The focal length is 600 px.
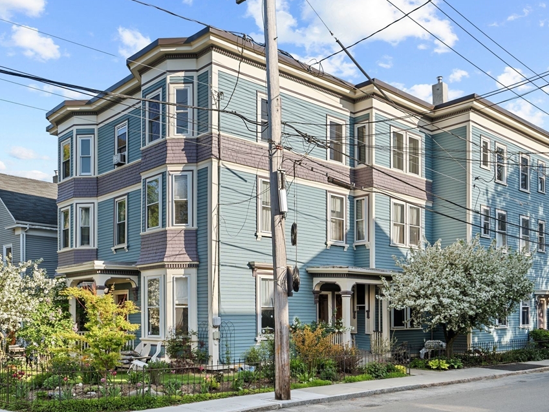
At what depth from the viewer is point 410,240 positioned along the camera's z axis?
2640 cm

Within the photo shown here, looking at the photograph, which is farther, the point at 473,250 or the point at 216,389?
the point at 473,250

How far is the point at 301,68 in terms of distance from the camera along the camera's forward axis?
2262 centimetres

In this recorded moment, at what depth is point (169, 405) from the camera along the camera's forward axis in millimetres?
13360

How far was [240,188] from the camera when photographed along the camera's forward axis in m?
20.6

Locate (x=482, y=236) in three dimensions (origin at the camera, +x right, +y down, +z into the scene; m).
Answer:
(9.74, 1.42, 28.07)

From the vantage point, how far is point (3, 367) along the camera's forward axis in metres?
14.3

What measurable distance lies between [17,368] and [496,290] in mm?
15839

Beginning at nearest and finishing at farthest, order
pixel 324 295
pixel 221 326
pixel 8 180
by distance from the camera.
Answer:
pixel 221 326, pixel 324 295, pixel 8 180

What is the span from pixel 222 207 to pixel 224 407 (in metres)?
8.16

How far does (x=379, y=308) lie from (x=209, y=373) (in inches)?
357

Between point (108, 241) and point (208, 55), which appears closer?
point (208, 55)

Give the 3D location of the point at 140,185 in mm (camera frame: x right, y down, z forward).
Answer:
(-5117, -791, 23163)

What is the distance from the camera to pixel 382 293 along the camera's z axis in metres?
24.0

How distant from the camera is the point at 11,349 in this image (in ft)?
71.6

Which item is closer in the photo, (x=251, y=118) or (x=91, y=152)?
(x=251, y=118)

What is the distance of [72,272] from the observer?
2373 cm

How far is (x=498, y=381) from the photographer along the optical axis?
751 inches

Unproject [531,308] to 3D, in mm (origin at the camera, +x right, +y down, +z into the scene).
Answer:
(13352, 5313, 31150)

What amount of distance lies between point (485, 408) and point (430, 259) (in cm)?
956

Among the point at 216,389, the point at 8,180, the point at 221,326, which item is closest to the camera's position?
the point at 216,389

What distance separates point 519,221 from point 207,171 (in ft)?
59.7

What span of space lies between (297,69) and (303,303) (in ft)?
28.5
